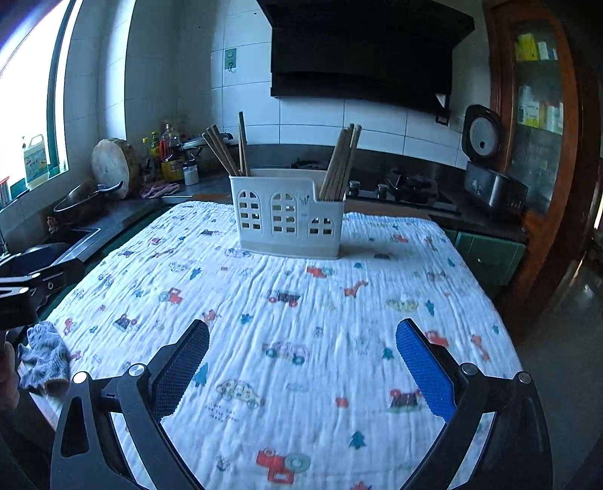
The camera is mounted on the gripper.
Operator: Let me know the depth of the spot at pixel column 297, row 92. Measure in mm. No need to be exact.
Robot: 913 millimeters from the camera.
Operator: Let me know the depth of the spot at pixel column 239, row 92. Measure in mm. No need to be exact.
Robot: 985 millimeters from the camera.
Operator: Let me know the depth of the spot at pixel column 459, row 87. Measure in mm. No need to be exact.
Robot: 754 millimeters from the camera.
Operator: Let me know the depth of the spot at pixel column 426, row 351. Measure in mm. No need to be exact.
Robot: 78 millimeters from the camera.
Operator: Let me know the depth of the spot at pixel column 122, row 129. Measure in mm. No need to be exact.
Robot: 728 millimeters from the camera.
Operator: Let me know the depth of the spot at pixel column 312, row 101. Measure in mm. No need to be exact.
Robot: 979 millimeters from the camera.
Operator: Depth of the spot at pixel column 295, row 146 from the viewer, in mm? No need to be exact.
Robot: The depth is 1103 millimeters.
